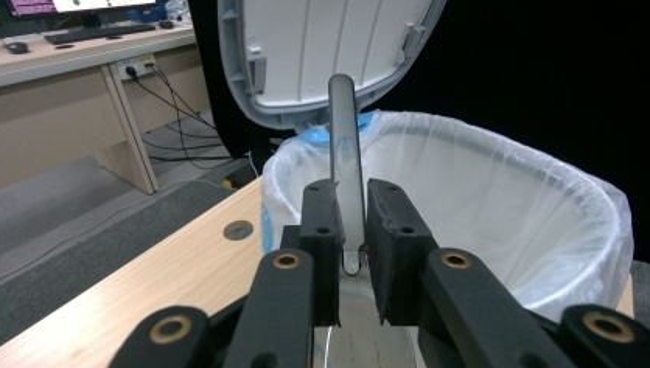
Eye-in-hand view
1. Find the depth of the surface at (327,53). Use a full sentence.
In this image, the depth of the surface at (327,53) is roughly 26.4 cm.
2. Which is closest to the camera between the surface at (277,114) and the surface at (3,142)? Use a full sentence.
Between the surface at (277,114) and the surface at (3,142), the one closer to the camera is the surface at (277,114).
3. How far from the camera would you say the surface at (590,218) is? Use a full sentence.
The distance from the camera to the surface at (590,218) is 21.4 cm.
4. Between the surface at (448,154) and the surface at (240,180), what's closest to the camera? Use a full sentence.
Between the surface at (448,154) and the surface at (240,180), the one closer to the camera is the surface at (448,154).
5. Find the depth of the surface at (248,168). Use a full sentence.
The distance from the camera to the surface at (248,168) comes out to 191.3 cm.
